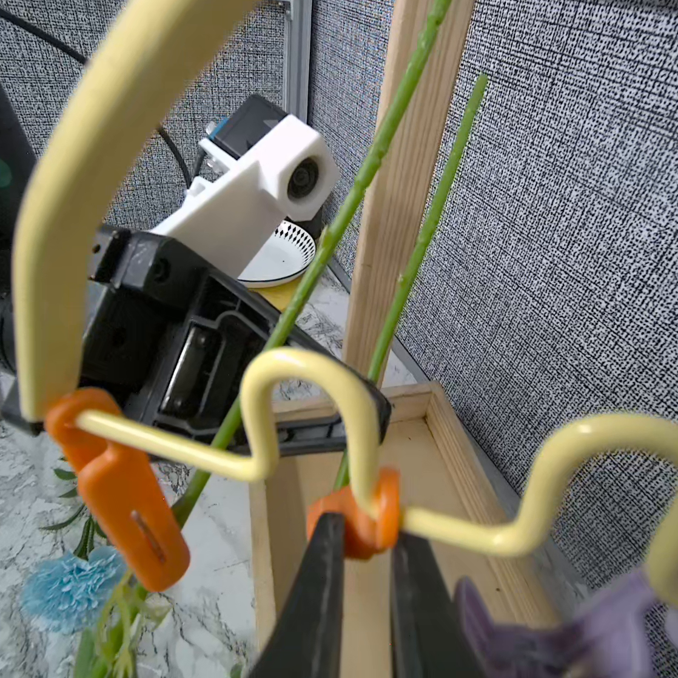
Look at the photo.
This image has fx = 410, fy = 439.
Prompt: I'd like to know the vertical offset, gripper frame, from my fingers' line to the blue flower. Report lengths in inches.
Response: Around 9.1 inches down, I think.

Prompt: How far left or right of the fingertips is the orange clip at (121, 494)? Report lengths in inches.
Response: For the orange clip at (121, 494): 2.7 inches left.

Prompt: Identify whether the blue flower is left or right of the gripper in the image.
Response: It's left for the blue flower.

